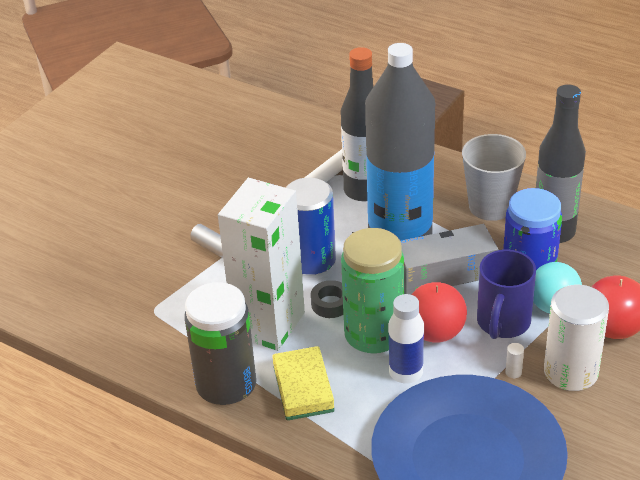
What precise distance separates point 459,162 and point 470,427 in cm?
50.9

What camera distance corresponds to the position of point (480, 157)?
1.741 m

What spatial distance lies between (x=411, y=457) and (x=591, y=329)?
0.832 feet

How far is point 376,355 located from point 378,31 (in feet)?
7.995

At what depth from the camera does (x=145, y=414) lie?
2.727 metres

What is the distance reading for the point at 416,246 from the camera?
162.6cm

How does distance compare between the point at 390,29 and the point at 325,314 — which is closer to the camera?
the point at 325,314

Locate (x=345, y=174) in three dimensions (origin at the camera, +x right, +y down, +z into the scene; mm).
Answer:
(36, -93, 1766)

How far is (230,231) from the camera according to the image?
1460 mm

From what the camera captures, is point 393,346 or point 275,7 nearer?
point 393,346

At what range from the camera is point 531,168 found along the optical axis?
3.313m

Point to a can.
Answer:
[315, 224]

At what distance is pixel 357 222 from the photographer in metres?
1.745

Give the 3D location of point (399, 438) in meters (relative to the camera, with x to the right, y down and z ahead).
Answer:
(0.092, 0.231, 1.439)

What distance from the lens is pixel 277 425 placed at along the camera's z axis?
1475 mm

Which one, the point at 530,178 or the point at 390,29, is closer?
the point at 530,178

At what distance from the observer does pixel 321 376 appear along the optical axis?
1.498 metres

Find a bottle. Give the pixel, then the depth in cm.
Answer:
(356, 124), 169.0 cm

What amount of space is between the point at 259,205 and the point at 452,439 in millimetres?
354
